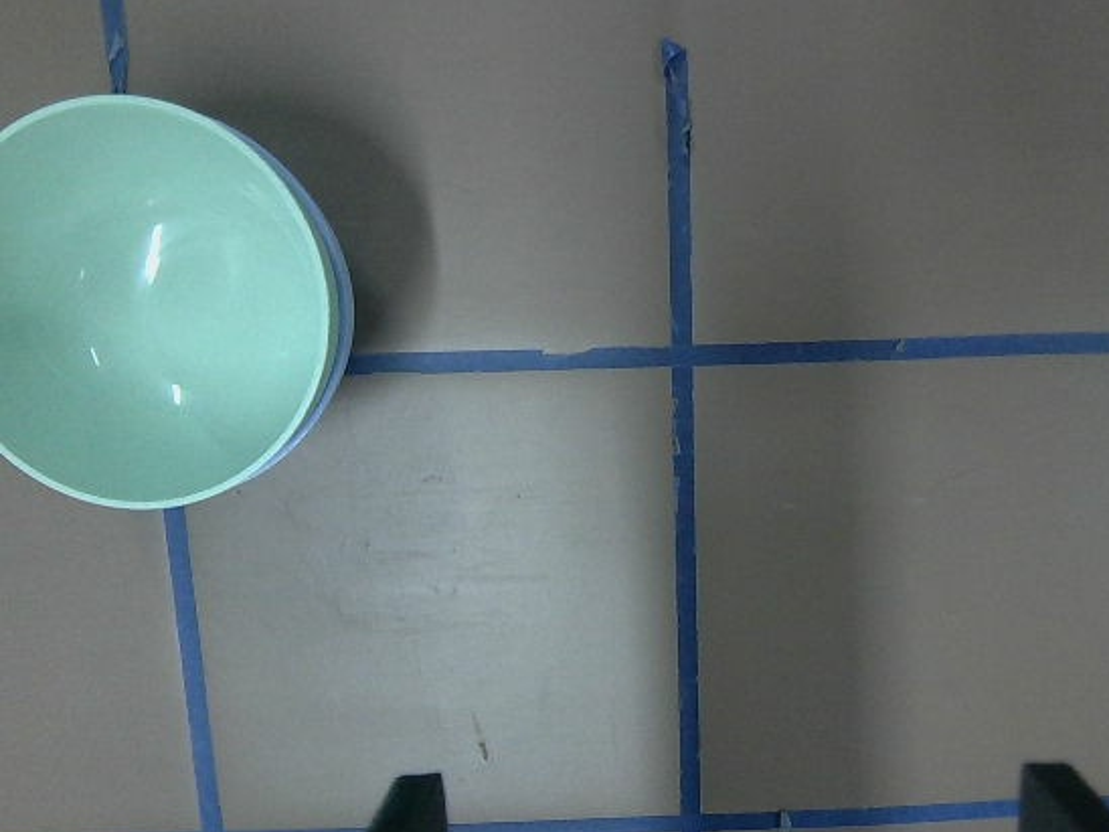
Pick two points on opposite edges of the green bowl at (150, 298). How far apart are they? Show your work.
True size ≈ 16.1 cm
Edge pixels: (177, 106), (177, 507)
Apparent size = 507 − 106 = 401 px
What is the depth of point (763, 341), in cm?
47.3
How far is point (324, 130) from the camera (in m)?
0.443
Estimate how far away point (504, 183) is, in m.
0.452
